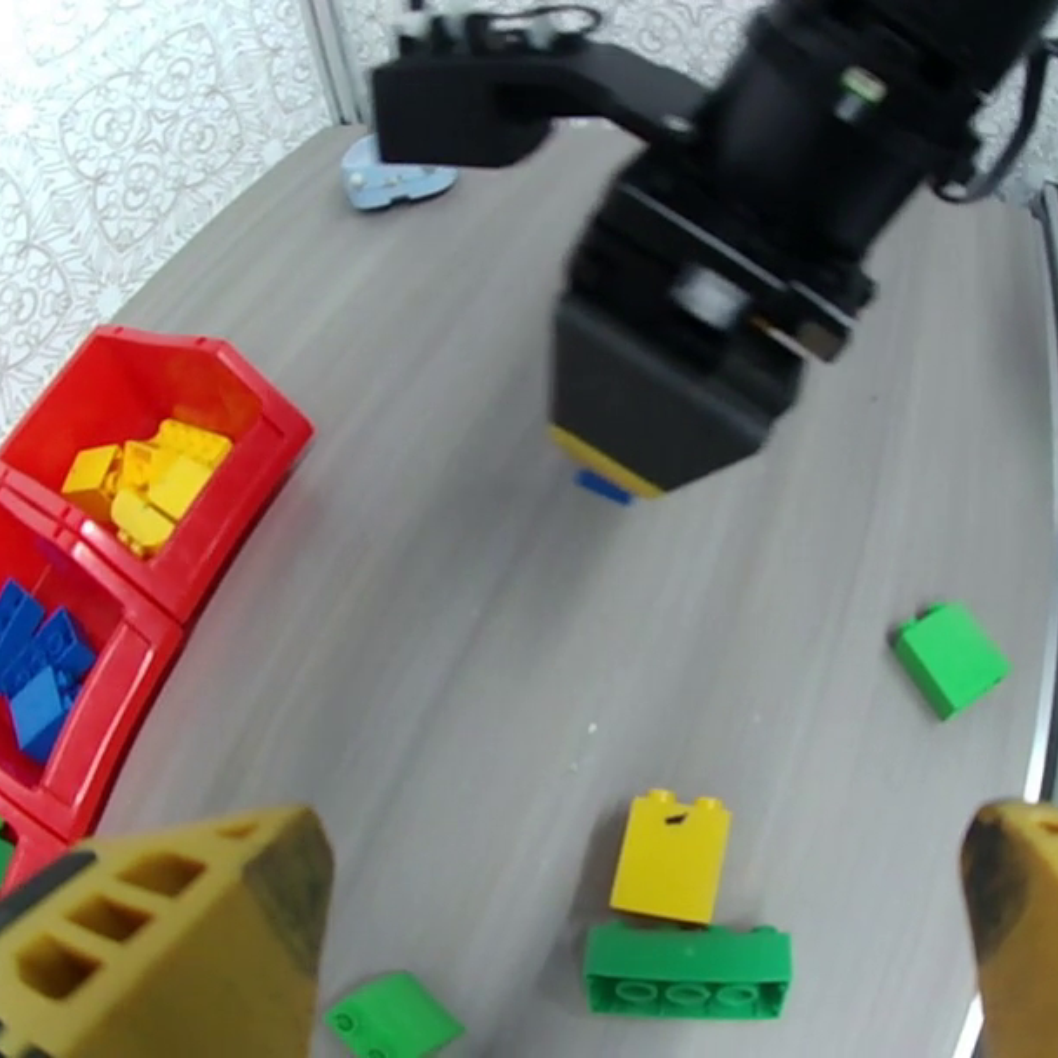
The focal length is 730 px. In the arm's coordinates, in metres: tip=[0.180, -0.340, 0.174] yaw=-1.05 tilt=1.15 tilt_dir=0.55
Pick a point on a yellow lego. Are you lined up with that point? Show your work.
Yellow lego: at (676, 843)
Going straight down, the gripper lands at: (667, 935)
Gap right in the picture ≈ 0.003 m
Gap up in the picture ≈ 0.031 m
Picture right, in the arm's axes = (cos(yaw), sin(yaw)) = (cos(-1.05), sin(-1.05)) = (0.498, -0.867)
Picture up, in the arm's axes = (-sin(yaw), cos(yaw)) = (0.867, 0.498)
Move = gap right × picture right + gap up × picture up = 0.003 × (0.498, -0.867) + 0.031 × (0.867, 0.498) = (0.028, 0.013) m
Target = tip + move = (0.180, -0.340) + (0.028, 0.013) = (0.208, -0.327) m
Distance to move = √(0.028² + 0.013²) = 0.031 m
Lined up (within 0.02 m)? 0.031 ≥ 0.02, so no
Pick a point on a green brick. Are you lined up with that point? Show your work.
Green brick: at (947, 655)
Going straight down, the gripper lands at: (667, 935)
Gap right in the picture ≈ 0.111 m
Gap up in the picture ≈ 0.097 m
Picture right, in the arm's axes = (cos(yaw), sin(yaw)) = (cos(-1.05), sin(-1.05)) = (0.498, -0.867)
Picture up, in the arm's axes = (-sin(yaw), cos(yaw)) = (0.867, 0.498)
Move = gap right × picture right + gap up × picture up = 0.111 × (0.498, -0.867) + 0.097 × (0.867, 0.498) = (0.139, -0.048) m
Target = tip + move = (0.180, -0.340) + (0.139, -0.048) = (0.319, -0.388) m
Distance to move = √(0.139² + (-0.048)²) = 0.147 m
Lined up (within 0.02 m)? 0.147 ≥ 0.02, so no
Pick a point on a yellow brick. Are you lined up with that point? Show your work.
Yellow brick: at (178, 486)
Going straight down, the gripper lands at: (667, 935)
Gap right in the picture ≈ -0.240 m
Gap up in the picture ≈ 0.187 m
Picture right, in the arm's axes = (cos(yaw), sin(yaw)) = (cos(-1.05), sin(-1.05)) = (0.498, -0.867)
Picture up, in the arm's axes = (-sin(yaw), cos(yaw)) = (0.867, 0.498)
Move = gap right × picture right + gap up × picture up = -0.240 × (0.498, -0.867) + 0.187 × (0.867, 0.498) = (0.043, 0.301) m
Target = tip + move = (0.180, -0.340) + (0.043, 0.301) = (0.223, -0.039) m
Distance to move = √(0.043² + 0.301²) = 0.304 m
Lined up (within 0.02 m)? 0.304 ≥ 0.02, so no
